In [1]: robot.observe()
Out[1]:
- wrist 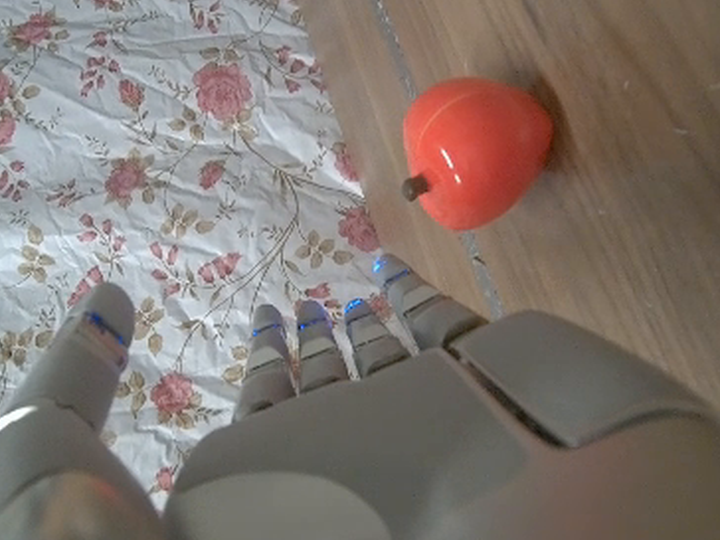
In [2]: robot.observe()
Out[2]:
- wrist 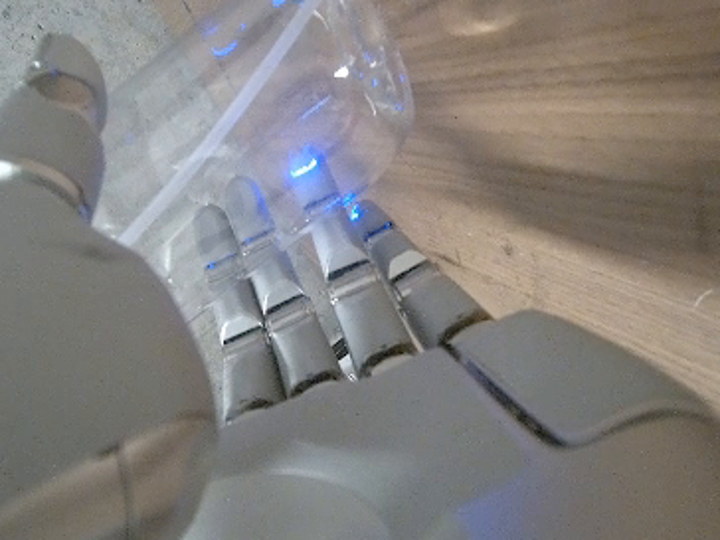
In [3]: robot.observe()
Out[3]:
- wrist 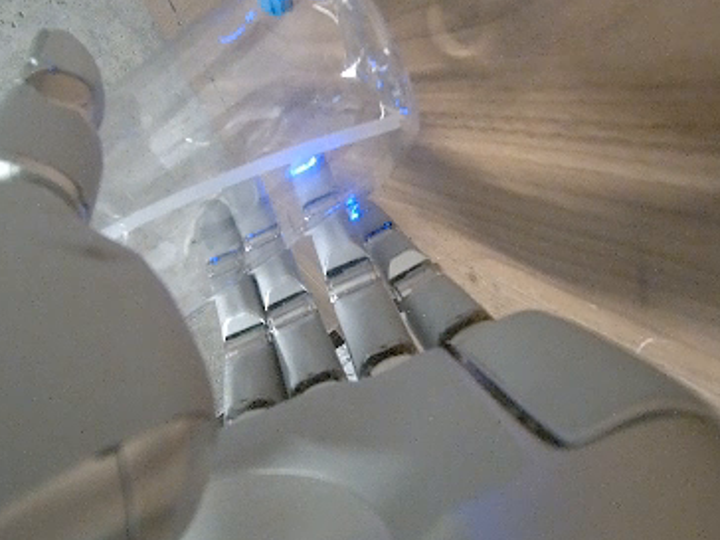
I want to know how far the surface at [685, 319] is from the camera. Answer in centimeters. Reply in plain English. The camera sees the surface at [685, 319] at a depth of 13.7 cm.
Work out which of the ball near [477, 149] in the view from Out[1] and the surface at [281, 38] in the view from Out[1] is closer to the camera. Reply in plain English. Between the ball near [477, 149] in the view from Out[1] and the surface at [281, 38] in the view from Out[1], the one closer to the camera is the ball near [477, 149] in the view from Out[1].
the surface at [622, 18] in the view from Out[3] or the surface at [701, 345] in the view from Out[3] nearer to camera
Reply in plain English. The surface at [622, 18] in the view from Out[3] and the surface at [701, 345] in the view from Out[3] differ in depth, and the closer of them is the surface at [622, 18] in the view from Out[3].
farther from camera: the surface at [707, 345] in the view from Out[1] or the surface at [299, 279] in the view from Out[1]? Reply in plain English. Checking the surface at [707, 345] in the view from Out[1] against the surface at [299, 279] in the view from Out[1], the farther from the camera turns out to be the surface at [299, 279] in the view from Out[1].
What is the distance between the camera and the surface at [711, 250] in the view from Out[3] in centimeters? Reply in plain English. Seen from the camera, the surface at [711, 250] in the view from Out[3] lies at a depth of 11.8 cm.
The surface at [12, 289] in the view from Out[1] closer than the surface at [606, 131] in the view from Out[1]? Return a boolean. False
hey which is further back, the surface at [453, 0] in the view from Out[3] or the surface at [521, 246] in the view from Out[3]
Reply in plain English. Checking the surface at [453, 0] in the view from Out[3] against the surface at [521, 246] in the view from Out[3], the farther from the camera turns out to be the surface at [521, 246] in the view from Out[3].
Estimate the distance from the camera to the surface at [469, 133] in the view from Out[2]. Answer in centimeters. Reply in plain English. The distance from the camera to the surface at [469, 133] in the view from Out[2] comes out to 20.2 cm.
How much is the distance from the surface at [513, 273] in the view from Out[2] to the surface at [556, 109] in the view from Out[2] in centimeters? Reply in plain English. Between the surface at [513, 273] in the view from Out[2] and the surface at [556, 109] in the view from Out[2], the distance is 10.3 cm.
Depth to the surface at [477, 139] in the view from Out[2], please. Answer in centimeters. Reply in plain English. The distance from the camera to the surface at [477, 139] in the view from Out[2] is 20.0 cm.
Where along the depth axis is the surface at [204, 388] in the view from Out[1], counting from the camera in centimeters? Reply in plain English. The surface at [204, 388] in the view from Out[1] lies at roughly 48.9 cm from the camera.
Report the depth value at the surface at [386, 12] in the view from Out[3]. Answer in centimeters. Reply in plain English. The surface at [386, 12] in the view from Out[3] has a depth from the camera of 17.2 cm.
